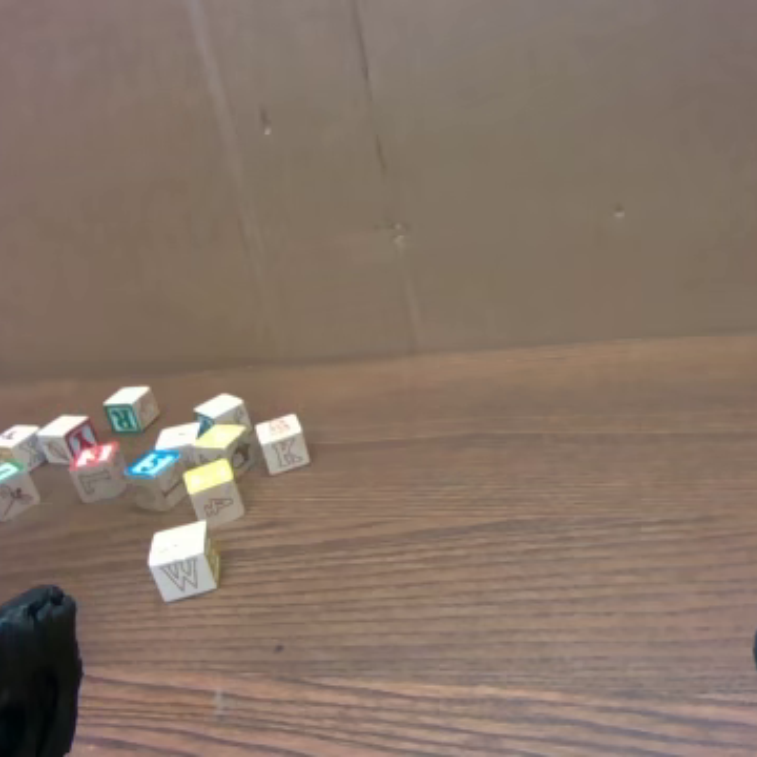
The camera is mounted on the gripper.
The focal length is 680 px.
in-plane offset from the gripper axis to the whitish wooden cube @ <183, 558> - 6 inches left, 7 inches down
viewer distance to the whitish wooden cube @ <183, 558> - 15 inches
